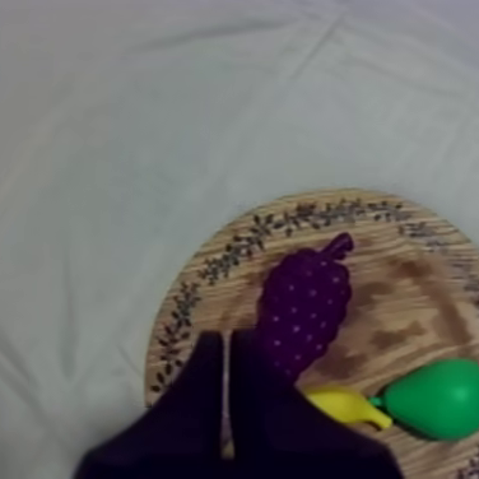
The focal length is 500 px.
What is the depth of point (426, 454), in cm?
35.4
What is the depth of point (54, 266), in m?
0.471
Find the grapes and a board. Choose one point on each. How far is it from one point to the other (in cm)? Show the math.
Grapes: at (305, 306), depth ≈ 36.0 cm
Board: at (447, 274), depth ≈ 38.5 cm
Difference across the image ≈ 13.3 cm
Depth difference = 38.5 - 36.0 = 2.5 cm
Total distance = √(difference across the image² + depth difference²) = √(13.3² + 2.5²) = 13.5 cm
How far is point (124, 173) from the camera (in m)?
0.483
